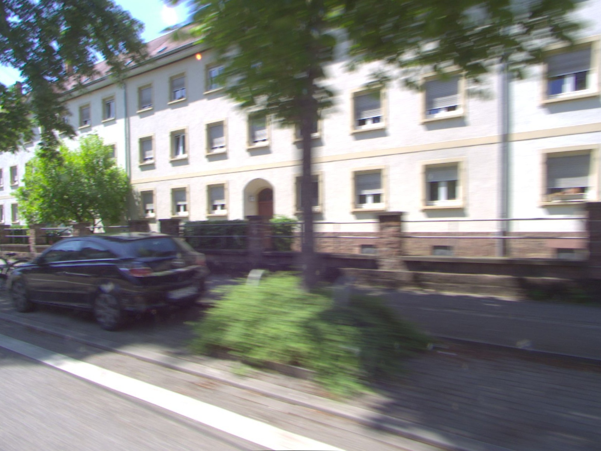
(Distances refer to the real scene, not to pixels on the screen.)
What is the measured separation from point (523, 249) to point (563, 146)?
3195 millimetres

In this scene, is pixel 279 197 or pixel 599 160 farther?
pixel 279 197

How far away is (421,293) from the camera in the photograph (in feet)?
23.8

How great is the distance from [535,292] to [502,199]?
20.8 feet

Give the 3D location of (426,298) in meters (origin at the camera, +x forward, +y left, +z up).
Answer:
(6.86, -2.32, -1.30)

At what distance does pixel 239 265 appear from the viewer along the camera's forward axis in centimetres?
1002

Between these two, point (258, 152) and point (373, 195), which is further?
point (258, 152)

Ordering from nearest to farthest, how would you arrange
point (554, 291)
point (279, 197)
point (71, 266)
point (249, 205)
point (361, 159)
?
point (71, 266) < point (554, 291) < point (361, 159) < point (279, 197) < point (249, 205)

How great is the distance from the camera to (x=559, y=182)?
11558 mm

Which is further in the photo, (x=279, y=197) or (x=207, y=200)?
(x=207, y=200)

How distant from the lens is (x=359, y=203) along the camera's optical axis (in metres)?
15.2

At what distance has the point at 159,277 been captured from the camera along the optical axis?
556 cm

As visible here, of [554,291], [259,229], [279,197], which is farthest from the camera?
[279,197]

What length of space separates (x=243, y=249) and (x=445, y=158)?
25.6 ft

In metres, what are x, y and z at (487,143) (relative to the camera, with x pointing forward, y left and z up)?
(12.40, -6.17, 2.62)

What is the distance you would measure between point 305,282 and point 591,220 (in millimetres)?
5119

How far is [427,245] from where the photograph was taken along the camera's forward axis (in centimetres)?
1337

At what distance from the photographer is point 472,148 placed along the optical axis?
12634 millimetres

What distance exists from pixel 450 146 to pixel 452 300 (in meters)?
7.95

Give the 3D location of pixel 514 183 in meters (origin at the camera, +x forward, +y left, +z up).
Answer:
(12.04, -6.85, 1.30)

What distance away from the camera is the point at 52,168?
61.7 ft

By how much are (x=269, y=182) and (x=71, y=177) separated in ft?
36.9

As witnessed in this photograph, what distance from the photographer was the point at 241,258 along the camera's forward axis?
10.1 meters
